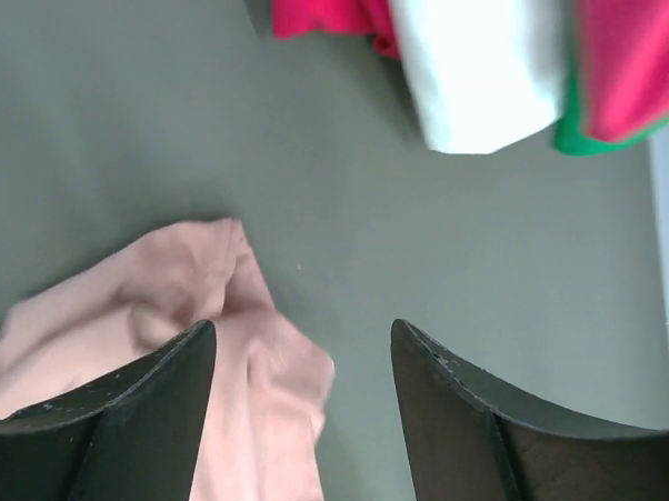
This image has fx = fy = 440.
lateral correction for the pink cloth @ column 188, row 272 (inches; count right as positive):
-2.1
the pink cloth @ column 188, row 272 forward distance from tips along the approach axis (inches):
1.8
